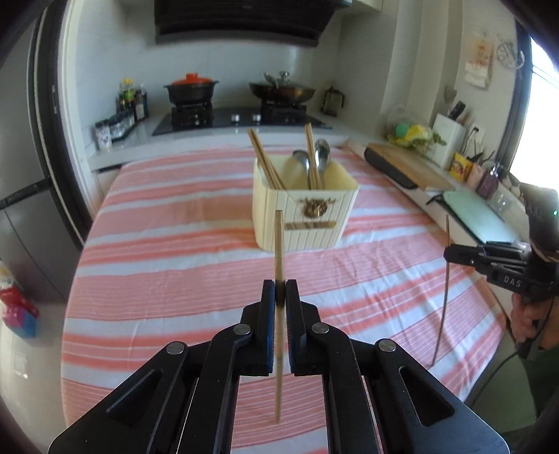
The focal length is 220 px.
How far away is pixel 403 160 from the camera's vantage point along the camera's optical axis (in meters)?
0.641

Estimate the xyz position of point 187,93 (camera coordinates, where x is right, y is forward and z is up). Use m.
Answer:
(-0.369, 0.695, 0.564)

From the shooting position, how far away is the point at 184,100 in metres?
0.722

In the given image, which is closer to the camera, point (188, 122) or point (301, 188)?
point (301, 188)

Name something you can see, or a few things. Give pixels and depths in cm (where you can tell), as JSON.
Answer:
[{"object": "thin pale wooden chopstick", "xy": [278, 244]}, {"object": "orange-and-white striped tablecloth", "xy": [175, 265], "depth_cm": 32.2}, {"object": "cream ribbed plastic utensil holder", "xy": [314, 224], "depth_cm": 34.4}]

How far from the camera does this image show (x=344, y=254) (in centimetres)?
38.3

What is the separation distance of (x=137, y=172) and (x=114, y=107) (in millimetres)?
567

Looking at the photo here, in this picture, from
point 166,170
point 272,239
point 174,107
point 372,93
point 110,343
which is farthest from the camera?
point 372,93

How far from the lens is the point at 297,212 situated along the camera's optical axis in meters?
0.322

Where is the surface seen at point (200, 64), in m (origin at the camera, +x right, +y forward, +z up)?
(-0.415, 0.852, 0.899)

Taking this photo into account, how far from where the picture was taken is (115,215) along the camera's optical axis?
1.274ft

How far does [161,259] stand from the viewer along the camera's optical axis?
326 mm

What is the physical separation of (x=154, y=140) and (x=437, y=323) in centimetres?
91.0

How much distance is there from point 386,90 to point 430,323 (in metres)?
1.001

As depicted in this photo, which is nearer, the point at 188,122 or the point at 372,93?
the point at 188,122

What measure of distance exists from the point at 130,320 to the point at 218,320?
0.134 meters

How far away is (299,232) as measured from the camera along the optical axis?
351 millimetres

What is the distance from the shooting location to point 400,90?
785mm
